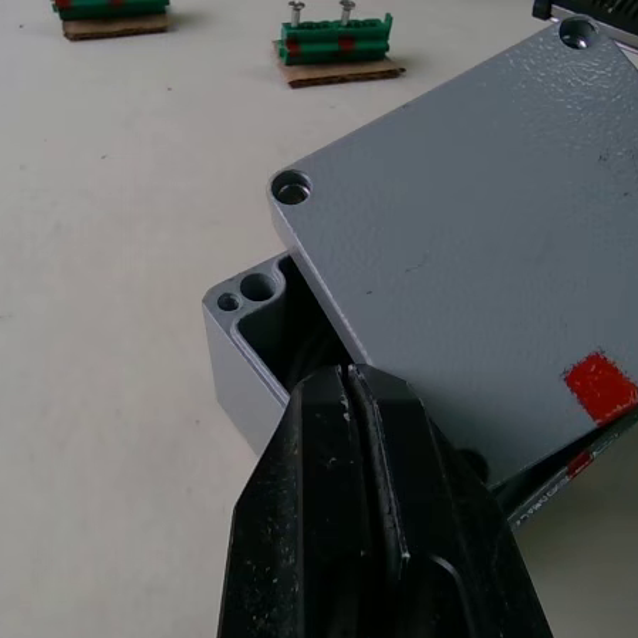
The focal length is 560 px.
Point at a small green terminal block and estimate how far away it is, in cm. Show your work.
Position in the image: (360, 39)
Endpoints: (277, 46), (388, 36)
Span in the image = √((388 - 277)² + (46 - 36)²) = 111 px
Real span ≈ 4.5 cm
Distance = focal length × real span / span in the image = 560 × 4.5 / 111 = 22.7 cm
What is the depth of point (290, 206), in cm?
10.5
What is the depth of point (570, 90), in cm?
10.8
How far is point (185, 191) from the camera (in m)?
0.18
